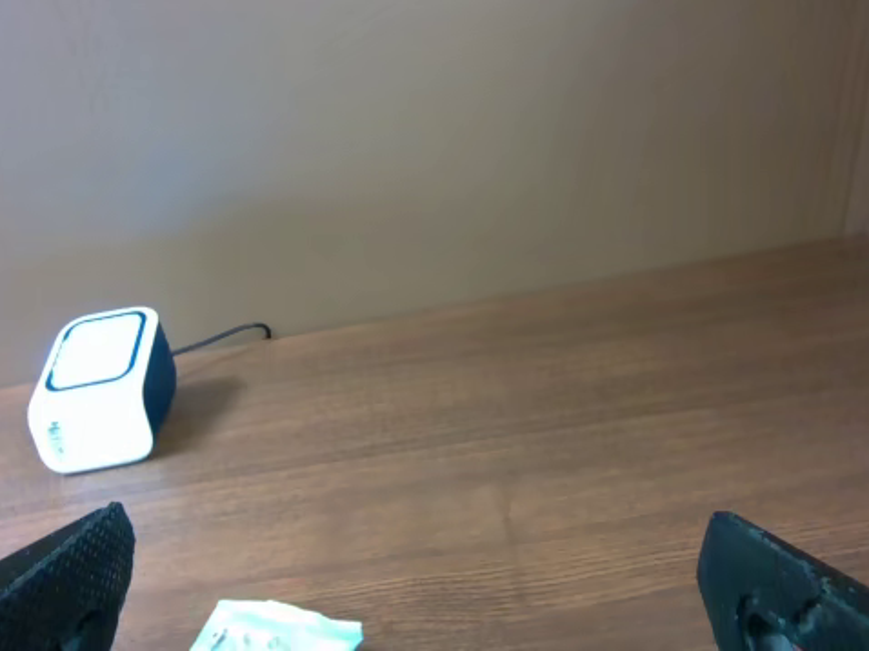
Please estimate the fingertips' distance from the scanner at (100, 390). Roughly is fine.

43 cm

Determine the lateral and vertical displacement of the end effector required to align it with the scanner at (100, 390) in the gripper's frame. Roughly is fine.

left by 24 cm and down by 16 cm

